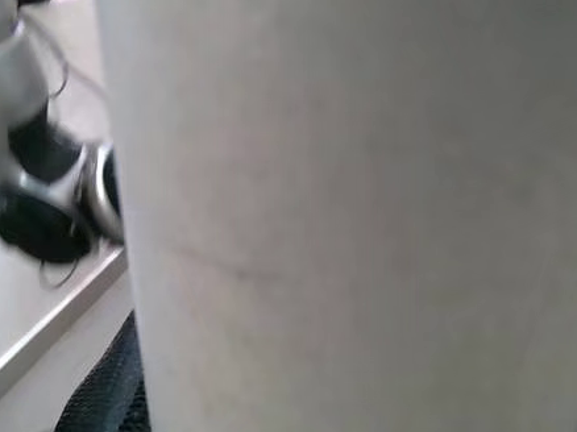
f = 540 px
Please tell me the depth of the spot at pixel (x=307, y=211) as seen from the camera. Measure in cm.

It's 5 centimetres away.

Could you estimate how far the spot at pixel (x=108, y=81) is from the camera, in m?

Close to 0.05 metres.

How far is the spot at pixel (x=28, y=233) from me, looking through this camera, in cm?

35 centimetres, roughly.

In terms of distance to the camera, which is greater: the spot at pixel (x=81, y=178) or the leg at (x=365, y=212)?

That would be the spot at pixel (x=81, y=178).

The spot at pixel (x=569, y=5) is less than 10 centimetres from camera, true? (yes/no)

Yes

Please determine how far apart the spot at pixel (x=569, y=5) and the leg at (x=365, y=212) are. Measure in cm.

2 centimetres

